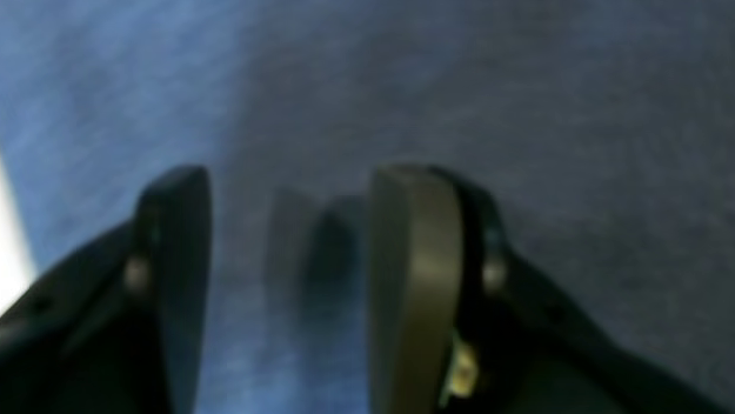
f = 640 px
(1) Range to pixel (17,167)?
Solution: 0.139 meters
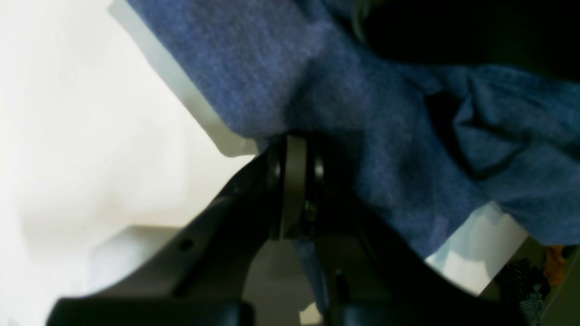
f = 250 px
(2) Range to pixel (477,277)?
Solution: 0.176 meters
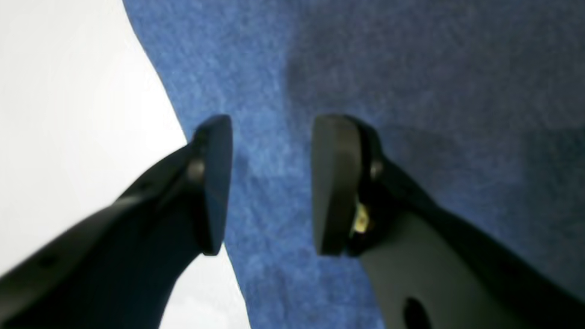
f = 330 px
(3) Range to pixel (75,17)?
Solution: 0.169 meters
